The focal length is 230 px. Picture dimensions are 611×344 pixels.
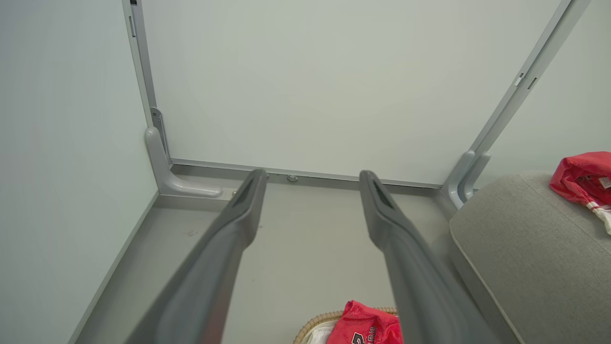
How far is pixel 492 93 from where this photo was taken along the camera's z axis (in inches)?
26.08

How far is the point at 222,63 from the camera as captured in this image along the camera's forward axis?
55.1 cm

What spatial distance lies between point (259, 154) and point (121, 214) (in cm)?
37.5

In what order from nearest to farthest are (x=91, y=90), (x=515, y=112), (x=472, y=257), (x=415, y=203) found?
(x=91, y=90), (x=472, y=257), (x=515, y=112), (x=415, y=203)

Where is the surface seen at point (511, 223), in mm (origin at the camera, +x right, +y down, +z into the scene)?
(429, 127, 469)

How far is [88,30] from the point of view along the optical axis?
30.4 centimetres

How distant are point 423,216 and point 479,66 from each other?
502 mm

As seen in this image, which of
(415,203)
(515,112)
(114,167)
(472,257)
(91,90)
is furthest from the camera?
(415,203)

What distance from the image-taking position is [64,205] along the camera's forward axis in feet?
0.983

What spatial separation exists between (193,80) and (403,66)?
53.2 cm

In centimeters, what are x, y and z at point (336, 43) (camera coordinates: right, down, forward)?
(7.2, -28.4, 54.8)

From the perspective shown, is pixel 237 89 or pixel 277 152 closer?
pixel 237 89

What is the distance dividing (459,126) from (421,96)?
0.184m

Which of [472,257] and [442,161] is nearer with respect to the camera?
[472,257]

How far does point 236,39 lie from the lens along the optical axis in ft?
1.717

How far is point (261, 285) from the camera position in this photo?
53.2cm

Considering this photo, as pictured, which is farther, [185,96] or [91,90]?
[185,96]

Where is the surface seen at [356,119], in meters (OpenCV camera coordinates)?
(0.149, -0.126, 0.675)

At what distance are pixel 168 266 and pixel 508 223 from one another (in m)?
0.752

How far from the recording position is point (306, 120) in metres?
0.662

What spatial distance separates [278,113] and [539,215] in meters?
0.619

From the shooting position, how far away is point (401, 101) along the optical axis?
2.140ft

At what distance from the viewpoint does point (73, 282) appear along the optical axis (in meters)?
0.325
